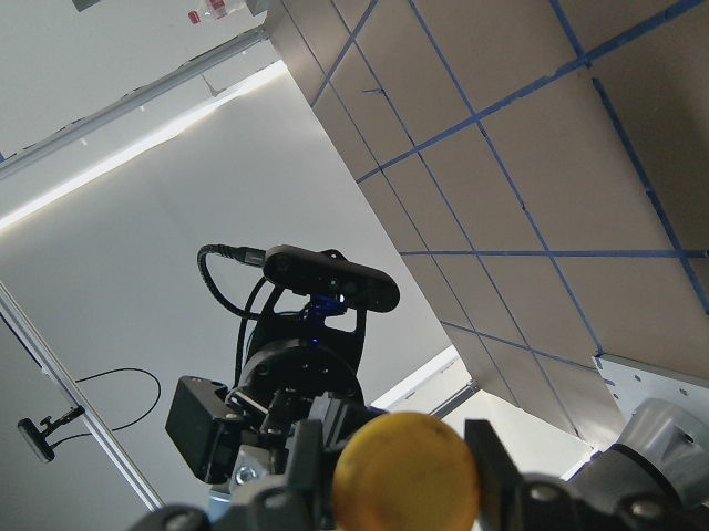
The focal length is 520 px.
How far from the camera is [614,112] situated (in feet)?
1.774

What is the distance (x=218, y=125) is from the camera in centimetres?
233.3

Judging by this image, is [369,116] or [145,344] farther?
[145,344]

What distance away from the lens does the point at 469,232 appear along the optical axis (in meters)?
1.013

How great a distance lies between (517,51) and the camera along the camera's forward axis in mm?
611

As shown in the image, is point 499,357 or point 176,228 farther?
point 176,228

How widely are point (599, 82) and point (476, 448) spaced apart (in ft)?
1.686

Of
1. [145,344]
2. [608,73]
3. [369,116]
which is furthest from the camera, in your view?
[145,344]

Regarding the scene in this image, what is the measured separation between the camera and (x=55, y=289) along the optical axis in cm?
222.9

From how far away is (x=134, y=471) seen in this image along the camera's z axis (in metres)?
1.328

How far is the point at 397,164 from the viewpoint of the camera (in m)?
1.125

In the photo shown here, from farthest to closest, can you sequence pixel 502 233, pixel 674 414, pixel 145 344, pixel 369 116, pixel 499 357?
pixel 145 344 → pixel 499 357 → pixel 369 116 → pixel 502 233 → pixel 674 414

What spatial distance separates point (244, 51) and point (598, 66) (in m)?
1.130

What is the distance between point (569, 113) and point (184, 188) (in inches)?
78.82

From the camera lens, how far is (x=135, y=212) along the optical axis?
7.457ft

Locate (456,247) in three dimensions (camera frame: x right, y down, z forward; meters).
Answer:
(0.213, -0.039, 1.098)

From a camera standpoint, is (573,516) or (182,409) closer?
(573,516)

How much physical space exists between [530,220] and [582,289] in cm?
13.0

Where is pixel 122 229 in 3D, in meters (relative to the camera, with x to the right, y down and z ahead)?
(-1.030, -0.159, 2.264)

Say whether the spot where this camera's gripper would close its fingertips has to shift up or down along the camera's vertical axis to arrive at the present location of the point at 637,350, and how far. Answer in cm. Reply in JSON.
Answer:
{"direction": "down", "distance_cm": 6.6}

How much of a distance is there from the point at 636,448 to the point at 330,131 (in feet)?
3.358

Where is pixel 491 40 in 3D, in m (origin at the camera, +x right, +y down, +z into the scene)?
(0.167, -0.281, 0.640)

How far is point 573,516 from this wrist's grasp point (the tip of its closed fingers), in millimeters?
65

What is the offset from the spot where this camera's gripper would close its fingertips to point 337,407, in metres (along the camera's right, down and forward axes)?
(-0.021, 0.007, 0.074)

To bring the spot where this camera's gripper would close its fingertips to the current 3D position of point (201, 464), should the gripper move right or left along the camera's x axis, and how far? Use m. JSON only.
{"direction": "left", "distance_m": 0.078}

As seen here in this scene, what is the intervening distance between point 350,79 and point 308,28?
0.162 m

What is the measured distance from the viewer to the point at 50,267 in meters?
2.218
